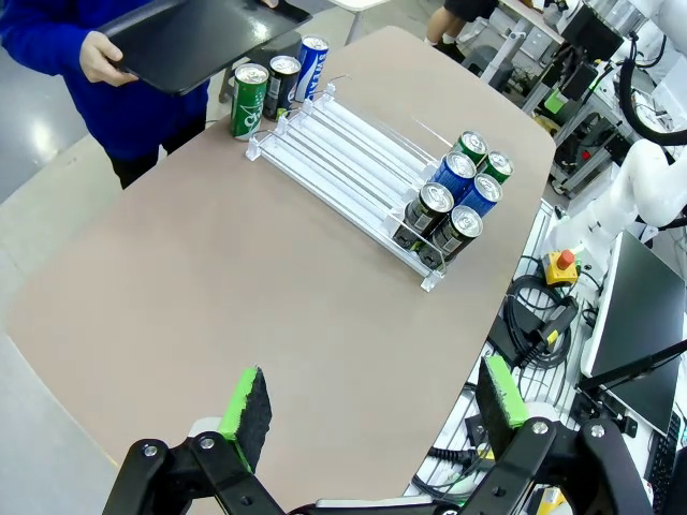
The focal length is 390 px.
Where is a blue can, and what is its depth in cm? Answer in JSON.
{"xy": [456, 171], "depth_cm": 54.7}
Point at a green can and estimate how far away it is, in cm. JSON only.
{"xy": [251, 75], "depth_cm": 52.9}
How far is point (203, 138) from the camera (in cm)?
60.9
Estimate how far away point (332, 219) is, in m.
0.614
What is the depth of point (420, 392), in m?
0.531
